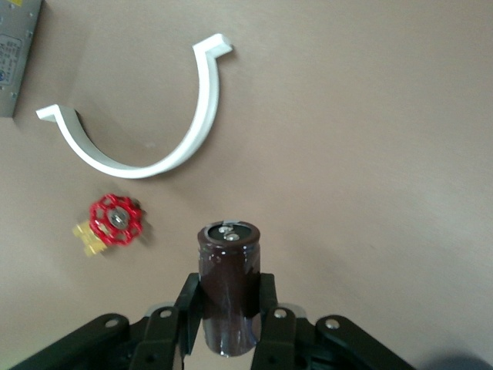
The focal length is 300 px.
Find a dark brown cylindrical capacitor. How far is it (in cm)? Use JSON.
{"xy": [228, 253], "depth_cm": 13.3}
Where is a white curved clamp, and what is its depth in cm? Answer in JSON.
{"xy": [171, 159], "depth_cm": 26.6}
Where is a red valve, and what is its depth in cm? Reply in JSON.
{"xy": [115, 221], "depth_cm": 27.8}
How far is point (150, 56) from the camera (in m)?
0.277
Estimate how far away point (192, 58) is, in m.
0.269
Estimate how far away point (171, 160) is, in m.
0.267
